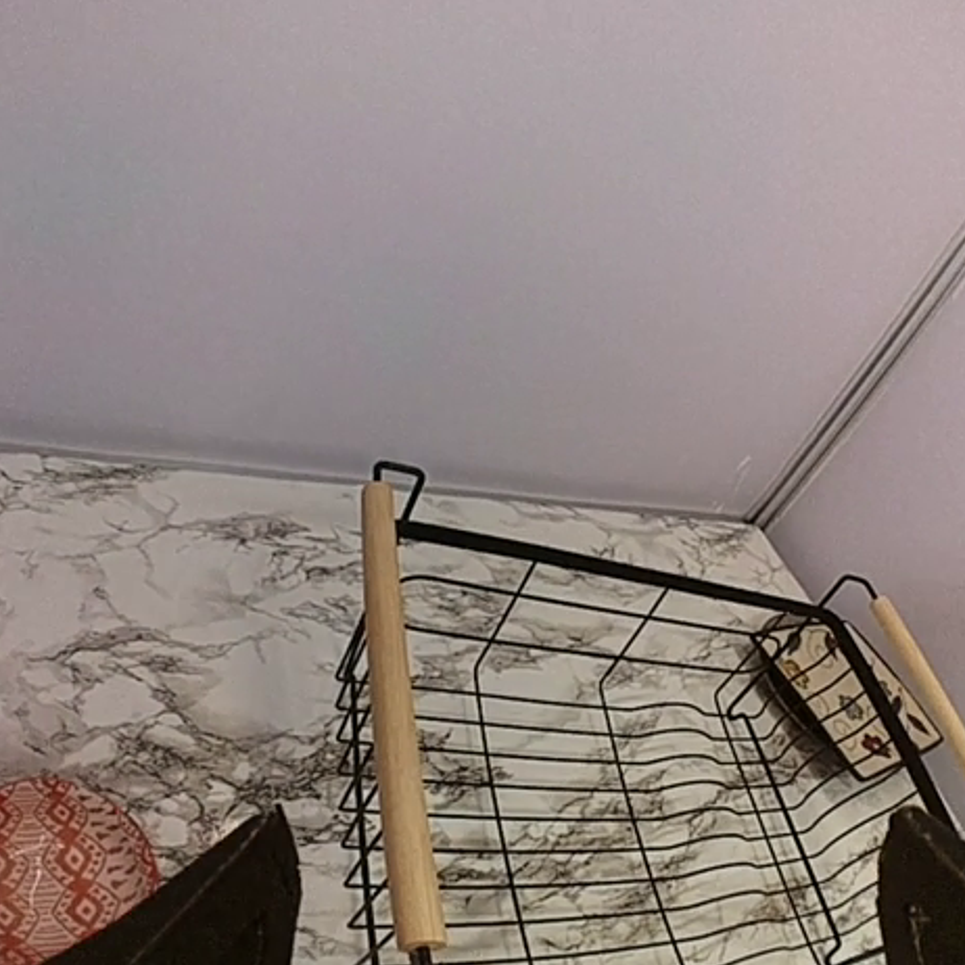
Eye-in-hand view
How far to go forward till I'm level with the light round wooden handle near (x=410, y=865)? About 0.087 m
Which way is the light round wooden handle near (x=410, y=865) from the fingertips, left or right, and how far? Left 0.062 m
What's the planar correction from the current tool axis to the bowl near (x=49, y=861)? Left 0.298 m, then down 0.217 m
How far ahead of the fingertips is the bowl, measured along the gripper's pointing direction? About 0.106 m
